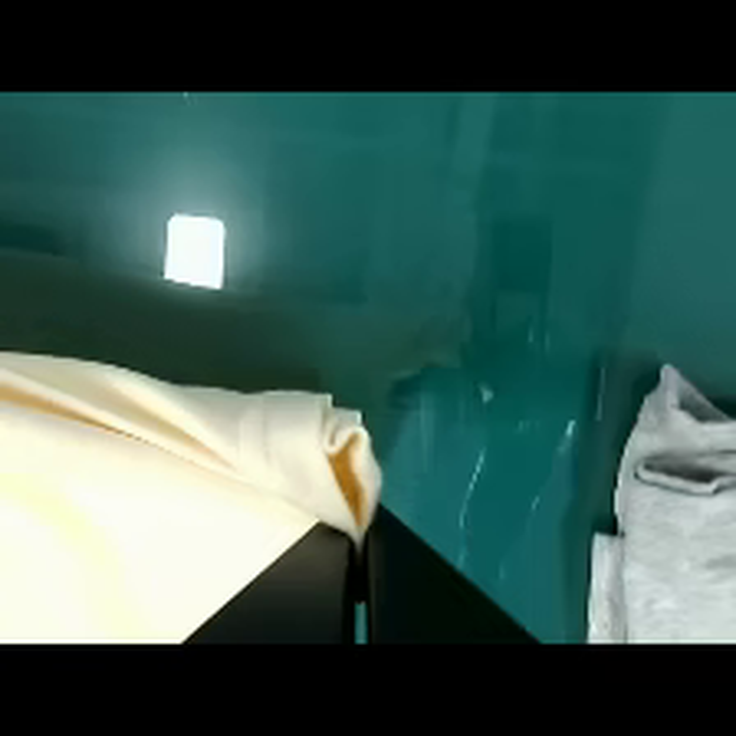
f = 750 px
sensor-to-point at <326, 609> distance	0.12 metres.
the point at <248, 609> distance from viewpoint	0.11 metres.
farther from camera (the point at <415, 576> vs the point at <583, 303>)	The point at <583, 303>.
